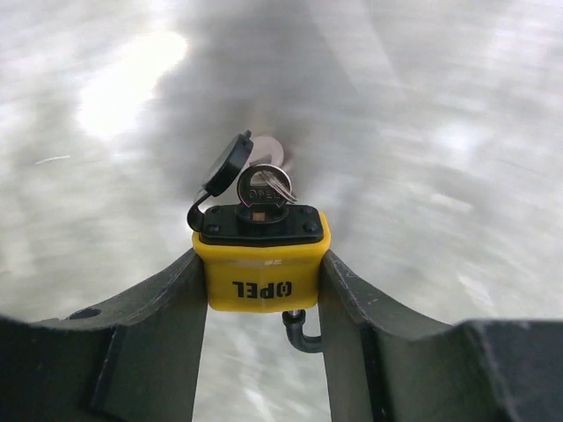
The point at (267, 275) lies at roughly 12.4 cm from the camera.
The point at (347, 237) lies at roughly 18.9 cm from the camera.
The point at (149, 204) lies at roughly 16.2 cm from the camera.
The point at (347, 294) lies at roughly 9.1 cm from the camera.
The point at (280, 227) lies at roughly 12.2 cm from the camera.
